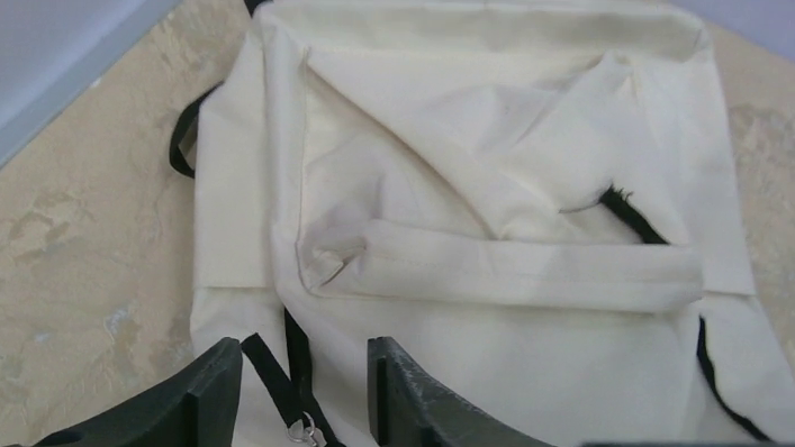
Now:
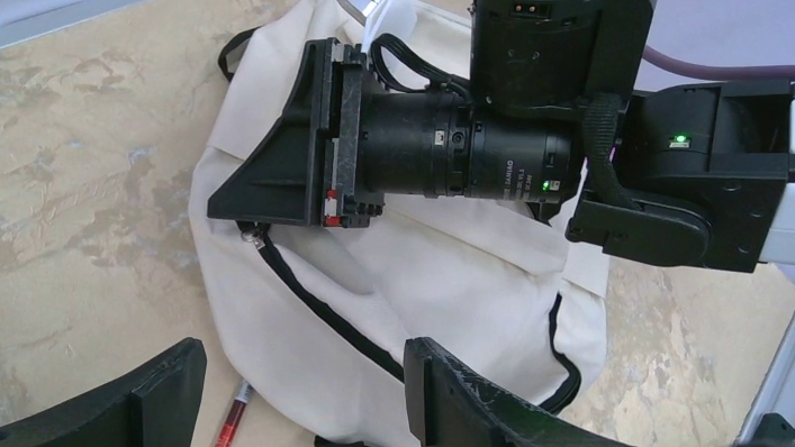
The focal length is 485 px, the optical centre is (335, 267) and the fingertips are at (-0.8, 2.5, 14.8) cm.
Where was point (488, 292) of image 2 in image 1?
[610, 359]
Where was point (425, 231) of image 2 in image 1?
[502, 312]
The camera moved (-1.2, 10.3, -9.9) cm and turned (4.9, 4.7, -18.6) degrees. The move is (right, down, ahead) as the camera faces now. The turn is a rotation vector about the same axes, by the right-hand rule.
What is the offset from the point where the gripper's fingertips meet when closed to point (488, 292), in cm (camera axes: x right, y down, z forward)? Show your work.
Match in image 1: (610, 359)
Lens distortion: small
Corrected for the turn = (610, 359) rotated by (-4.9, -4.7, 18.6) degrees = (518, 474)
Parallax in y = 474 - 292 = 182 px
Pixels from centre = 474 - 267 = 207 px
Depth = (focal length × move down - pixels from centre × move ahead) / parallax = (485 × 10.3 - 207 × (-9.9)) / 182 = (4995.5 - (-2049.3)) / 182 = 7044.8 / 182 = 38.7 cm
Right of the camera = (x - centre x) × depth / focal length = (488 - 335) × 38.7 / 485 = 12.2 cm
Down from the camera = (y - centre y) × depth / focal length = (292 - 267) × 38.7 / 485 = 2.0 cm
Offset = (right, down, depth) - fingertips = (12.2, 2.0, 38.7) - (-0.8, 2.5, 14.8) = (13.0, -0.5, 23.9) cm
Between the fingers? no
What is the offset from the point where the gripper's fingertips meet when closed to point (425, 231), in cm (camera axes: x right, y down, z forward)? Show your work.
Match in image 1: (502, 312)
Lens distortion: small
Corrected for the turn = (502, 312) rotated by (-4.9, -4.7, 18.6) degrees = (432, 397)
Parallax in y = 397 - 231 = 166 px
Pixels from centre = 397 - 267 = 130 px
Depth = (focal length × move down - pixels from centre × move ahead) / parallax = (485 × 10.3 - 130 × (-9.9)) / 166 = (4995.5 - (-1287)) / 166 = 6282.5 / 166 = 37.8 cm
Right of the camera = (x - centre x) × depth / focal length = (425 - 335) × 37.8 / 485 = 7.0 cm
Down from the camera = (y - centre y) × depth / focal length = (231 - 267) × 37.8 / 485 = -2.8 cm
Offset = (right, down, depth) - fingertips = (7.0, -2.8, 37.8) - (-0.8, 2.5, 14.8) = (7.8, -5.3, 23.0) cm
Between the fingers? no
